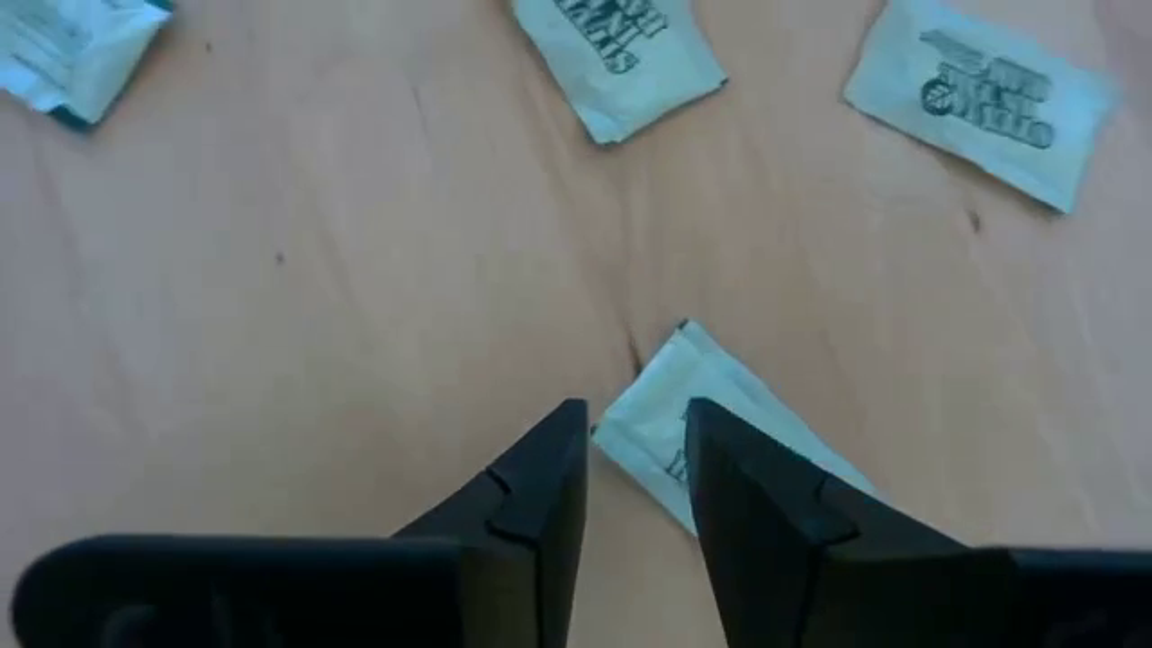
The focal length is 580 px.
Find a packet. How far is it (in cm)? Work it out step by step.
Pixel: (958, 81)
Endpoints: (867, 36), (1091, 149)
Apparent span = sqrt((1091 - 867)**2 + (149 - 36)**2) = 251 px
Actual span ~ 6.0 cm
Distance from the camera = focal length * actual span / apparent span = 580 * 6.0 / 251 = 13.9 cm
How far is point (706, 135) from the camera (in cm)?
13.1
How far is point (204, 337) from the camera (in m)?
0.119
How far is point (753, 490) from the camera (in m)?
0.075
